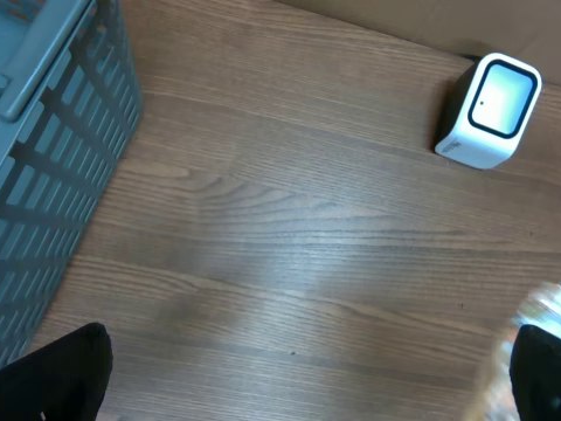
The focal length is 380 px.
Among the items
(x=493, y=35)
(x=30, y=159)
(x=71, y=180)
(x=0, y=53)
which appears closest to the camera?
(x=30, y=159)

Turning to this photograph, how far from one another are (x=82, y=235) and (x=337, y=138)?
32.9 centimetres

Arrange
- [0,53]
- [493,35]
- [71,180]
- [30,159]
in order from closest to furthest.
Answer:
[30,159] → [71,180] → [0,53] → [493,35]

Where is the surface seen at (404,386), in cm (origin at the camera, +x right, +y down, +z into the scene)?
(15.7, 22.2, 46.6)

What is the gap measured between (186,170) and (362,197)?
226 millimetres

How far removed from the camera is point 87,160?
33.6 cm

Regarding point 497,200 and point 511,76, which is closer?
point 511,76

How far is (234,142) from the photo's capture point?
1.589 ft

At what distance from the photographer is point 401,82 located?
1.717ft

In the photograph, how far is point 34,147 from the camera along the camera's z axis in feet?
0.805

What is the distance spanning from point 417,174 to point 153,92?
0.358 metres

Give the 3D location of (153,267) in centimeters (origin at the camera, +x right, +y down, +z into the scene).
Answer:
(-14.7, 6.6, 45.2)

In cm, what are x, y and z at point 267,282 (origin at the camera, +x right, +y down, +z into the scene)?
(-1.5, 8.8, 46.5)

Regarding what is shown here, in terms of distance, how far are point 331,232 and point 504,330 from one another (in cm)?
27.4

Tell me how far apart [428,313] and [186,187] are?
1.139 ft

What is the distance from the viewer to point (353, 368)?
46.2 centimetres

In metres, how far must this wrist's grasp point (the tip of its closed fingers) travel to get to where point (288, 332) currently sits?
0.382

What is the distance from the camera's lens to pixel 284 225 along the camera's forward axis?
0.477 meters

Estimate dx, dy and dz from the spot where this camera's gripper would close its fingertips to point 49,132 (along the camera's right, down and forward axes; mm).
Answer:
(-156, -85, 162)

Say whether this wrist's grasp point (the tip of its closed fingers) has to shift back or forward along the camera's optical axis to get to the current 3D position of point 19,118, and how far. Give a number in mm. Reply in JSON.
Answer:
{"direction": "forward", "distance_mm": 102}

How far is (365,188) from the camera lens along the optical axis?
0.495 metres

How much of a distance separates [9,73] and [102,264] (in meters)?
0.294

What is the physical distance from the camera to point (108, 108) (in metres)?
0.335

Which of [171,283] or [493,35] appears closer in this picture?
[171,283]

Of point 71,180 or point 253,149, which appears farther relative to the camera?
point 253,149

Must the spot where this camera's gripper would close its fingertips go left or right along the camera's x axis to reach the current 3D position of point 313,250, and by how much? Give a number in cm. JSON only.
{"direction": "right", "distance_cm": 3.7}

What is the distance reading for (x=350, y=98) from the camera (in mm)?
511
